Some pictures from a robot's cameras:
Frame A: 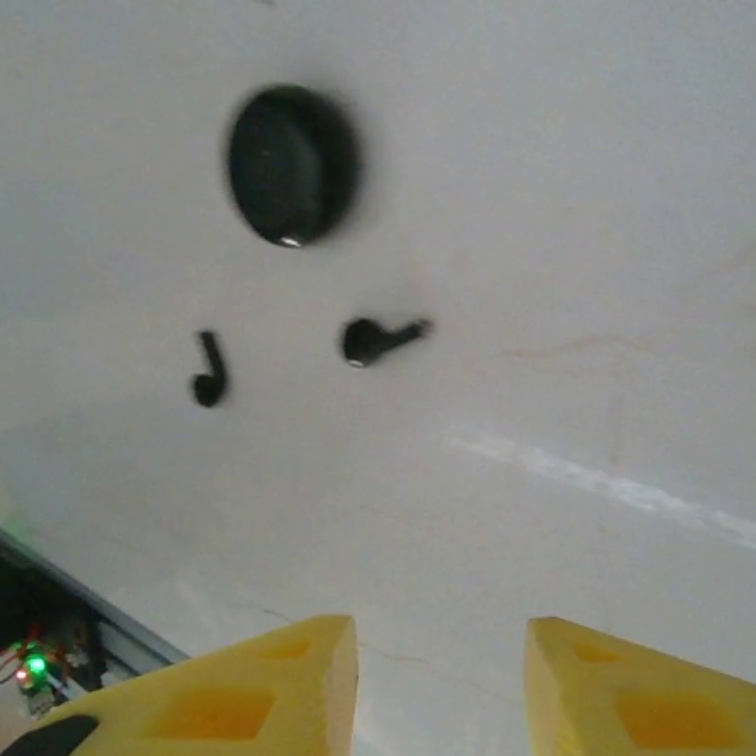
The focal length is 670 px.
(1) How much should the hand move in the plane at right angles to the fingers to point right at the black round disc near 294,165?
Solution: 0.044 m to the left and 0.047 m up
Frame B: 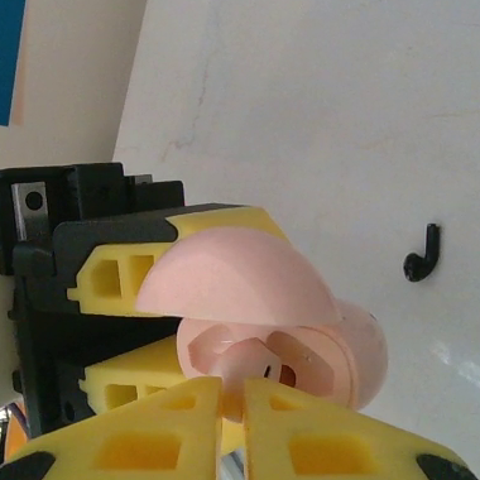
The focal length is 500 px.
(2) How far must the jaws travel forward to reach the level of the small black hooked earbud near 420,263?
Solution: 0.156 m
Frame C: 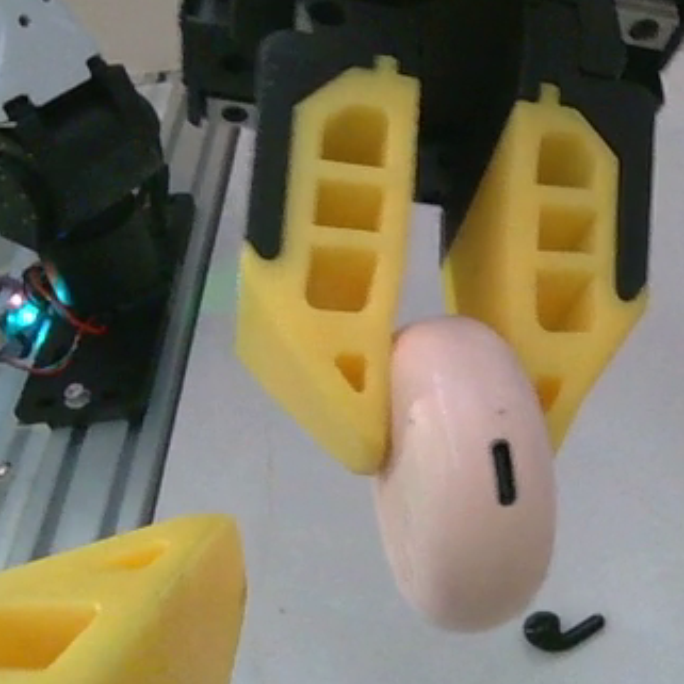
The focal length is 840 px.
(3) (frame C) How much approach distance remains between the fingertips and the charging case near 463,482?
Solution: 0.017 m
